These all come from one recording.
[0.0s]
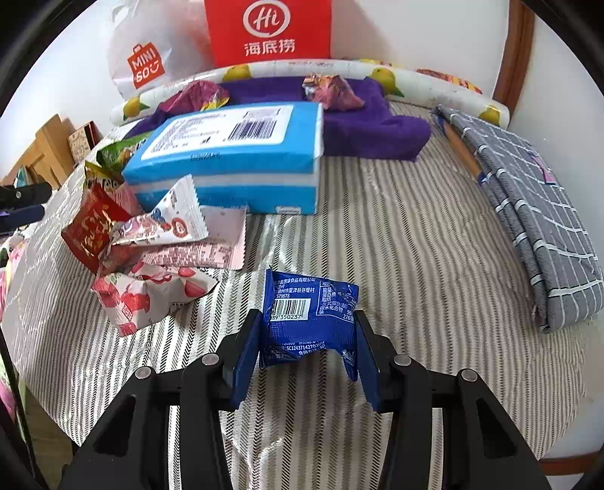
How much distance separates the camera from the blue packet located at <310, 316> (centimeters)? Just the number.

10.4

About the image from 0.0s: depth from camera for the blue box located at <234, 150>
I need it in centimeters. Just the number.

12.7

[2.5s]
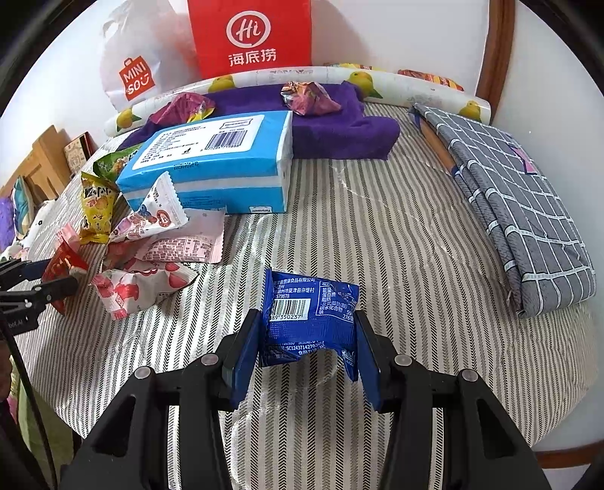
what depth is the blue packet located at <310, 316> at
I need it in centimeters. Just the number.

10.4

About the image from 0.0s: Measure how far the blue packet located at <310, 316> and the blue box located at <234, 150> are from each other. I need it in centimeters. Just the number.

10.6

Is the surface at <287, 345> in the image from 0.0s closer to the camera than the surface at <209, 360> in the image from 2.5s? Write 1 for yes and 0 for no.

0

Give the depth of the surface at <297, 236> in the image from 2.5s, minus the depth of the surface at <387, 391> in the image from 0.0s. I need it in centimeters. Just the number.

11.3

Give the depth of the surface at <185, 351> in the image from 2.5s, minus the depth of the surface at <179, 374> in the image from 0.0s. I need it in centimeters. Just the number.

5.7

